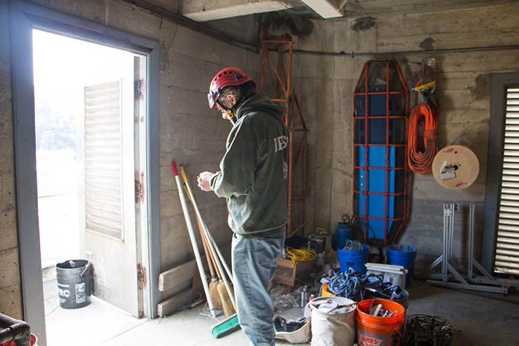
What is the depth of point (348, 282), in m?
3.373
